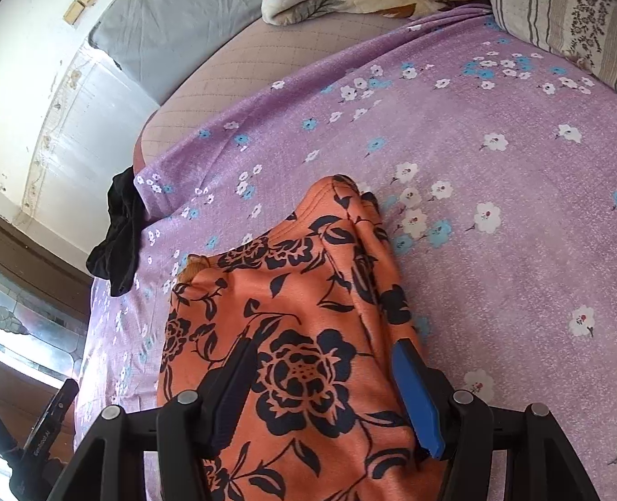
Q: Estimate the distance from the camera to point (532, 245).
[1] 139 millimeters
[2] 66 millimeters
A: 1
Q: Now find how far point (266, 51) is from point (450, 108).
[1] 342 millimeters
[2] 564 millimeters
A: 1
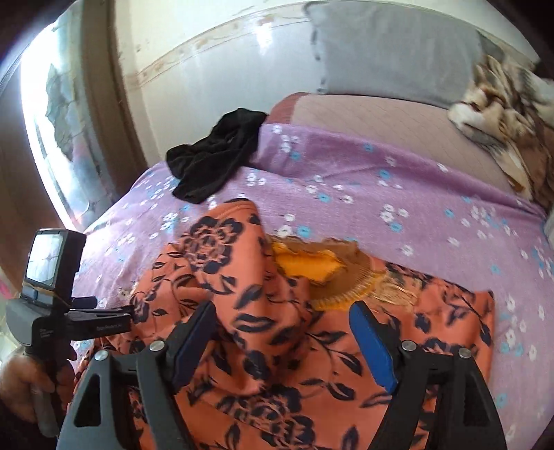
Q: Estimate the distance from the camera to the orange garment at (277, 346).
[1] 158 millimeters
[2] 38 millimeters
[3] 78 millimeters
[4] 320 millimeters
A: 1
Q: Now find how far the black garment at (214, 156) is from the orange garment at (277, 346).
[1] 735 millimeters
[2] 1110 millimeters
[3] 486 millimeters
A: 3
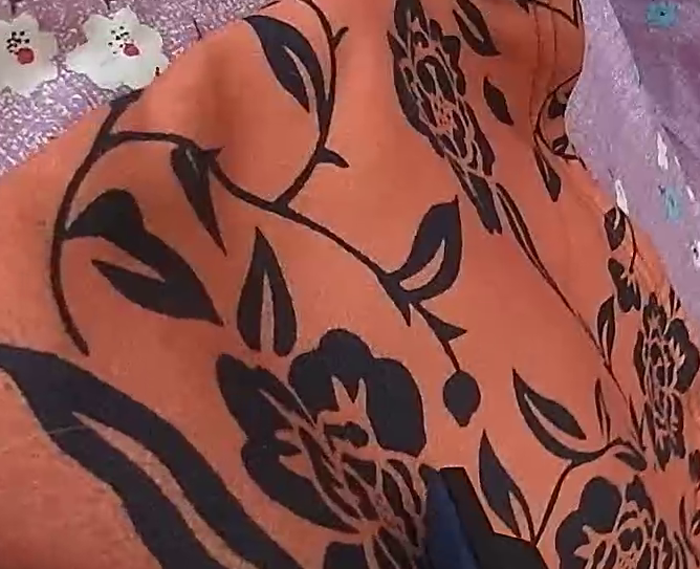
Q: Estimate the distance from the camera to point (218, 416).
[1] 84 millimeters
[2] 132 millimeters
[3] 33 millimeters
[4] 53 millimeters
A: 1
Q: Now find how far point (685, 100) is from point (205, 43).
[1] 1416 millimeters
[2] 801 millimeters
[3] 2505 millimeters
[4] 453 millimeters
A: 4
